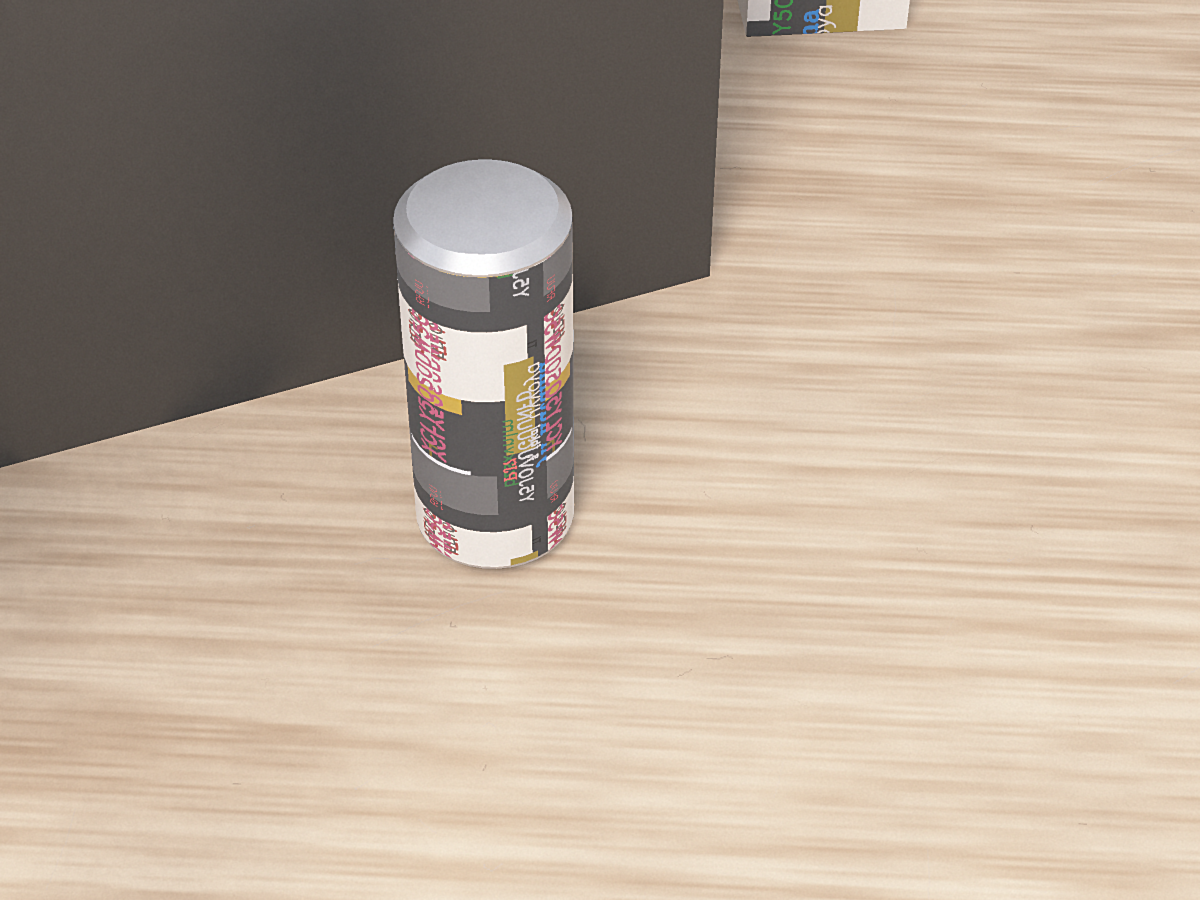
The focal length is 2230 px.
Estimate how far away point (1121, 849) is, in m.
0.66
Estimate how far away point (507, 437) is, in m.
0.69
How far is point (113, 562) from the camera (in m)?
0.74
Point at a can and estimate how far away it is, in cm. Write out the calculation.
Location: (488, 359)
Edges: (404, 364), (572, 363)
Apparent size = sqrt((572 - 404)**2 + (364 - 363)**2) = 168 px
True size ~ 5.2 cm
Distance from the camera = focal length * true size / apparent size = 2230 * 5.2 / 168 = 69.0 cm
